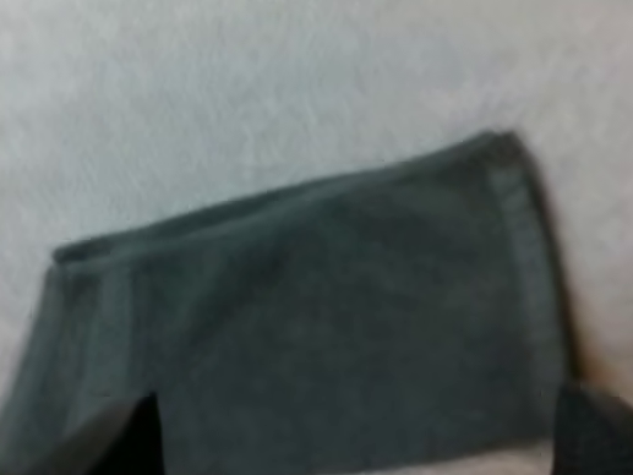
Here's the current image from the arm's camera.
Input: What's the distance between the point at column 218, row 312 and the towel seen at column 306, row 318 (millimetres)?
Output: About 50 millimetres
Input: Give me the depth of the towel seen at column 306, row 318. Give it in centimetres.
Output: About 36.7 centimetres
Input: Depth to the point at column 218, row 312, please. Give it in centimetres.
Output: About 38.7 centimetres
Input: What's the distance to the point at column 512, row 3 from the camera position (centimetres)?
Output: About 36.7 centimetres
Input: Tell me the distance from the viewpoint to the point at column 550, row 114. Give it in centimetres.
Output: About 34.6 centimetres
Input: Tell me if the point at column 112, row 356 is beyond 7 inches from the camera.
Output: Yes
